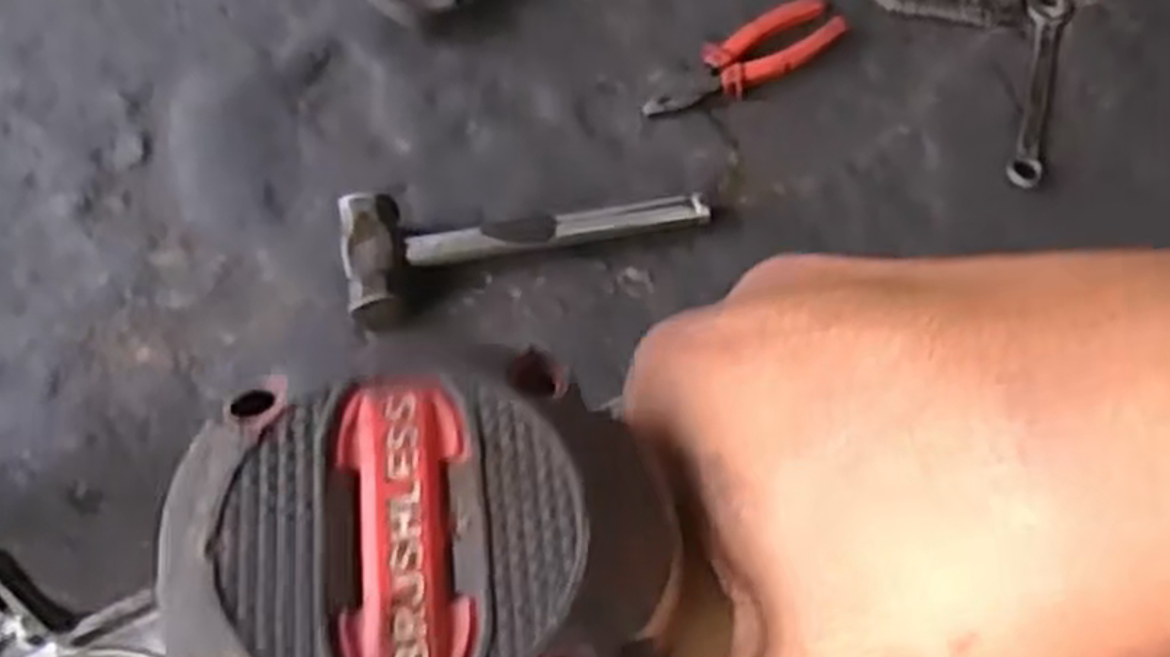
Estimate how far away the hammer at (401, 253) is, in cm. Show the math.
Edges: (339, 220), (712, 220)
Physical size across the view ≈ 27.3 cm
Size in the image = 712 - 339 = 373 px
Focal length ≈ 1080 px
Depth = focal length * physical size / size in the image = 1080 * 27.3 / 373 = 79.0 cm
